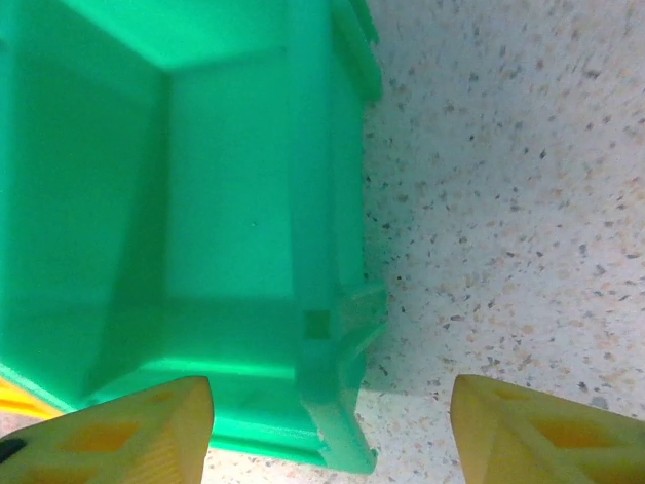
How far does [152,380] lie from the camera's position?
0.165m

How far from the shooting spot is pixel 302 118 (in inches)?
3.84

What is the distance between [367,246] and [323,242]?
0.258 feet

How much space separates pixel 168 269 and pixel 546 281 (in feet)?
0.537

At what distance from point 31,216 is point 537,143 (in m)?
0.183

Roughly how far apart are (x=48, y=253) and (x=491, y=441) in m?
0.148

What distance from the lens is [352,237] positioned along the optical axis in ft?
0.504

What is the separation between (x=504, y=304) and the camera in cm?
15.0

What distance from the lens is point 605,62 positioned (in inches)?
5.66

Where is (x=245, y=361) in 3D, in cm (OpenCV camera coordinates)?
(-3.4, 5.3, 17.7)

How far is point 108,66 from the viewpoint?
0.559 feet

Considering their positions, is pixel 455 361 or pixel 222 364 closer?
pixel 455 361

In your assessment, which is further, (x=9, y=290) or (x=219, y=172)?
(x=219, y=172)

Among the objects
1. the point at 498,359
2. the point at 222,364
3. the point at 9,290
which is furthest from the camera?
the point at 222,364

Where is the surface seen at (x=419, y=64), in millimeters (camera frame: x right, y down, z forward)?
(40, -74, 167)

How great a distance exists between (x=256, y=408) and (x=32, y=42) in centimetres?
15.0

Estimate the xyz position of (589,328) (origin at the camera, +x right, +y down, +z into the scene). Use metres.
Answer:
(0.095, 0.031, 0.141)

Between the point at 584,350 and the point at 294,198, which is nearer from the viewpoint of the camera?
the point at 294,198

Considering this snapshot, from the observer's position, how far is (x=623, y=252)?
0.454 ft

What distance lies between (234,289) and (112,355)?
0.056 metres

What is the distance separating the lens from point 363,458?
123 millimetres

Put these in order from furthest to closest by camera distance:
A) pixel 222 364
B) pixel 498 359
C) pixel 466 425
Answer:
pixel 222 364 → pixel 498 359 → pixel 466 425

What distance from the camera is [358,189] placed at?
16.6 cm
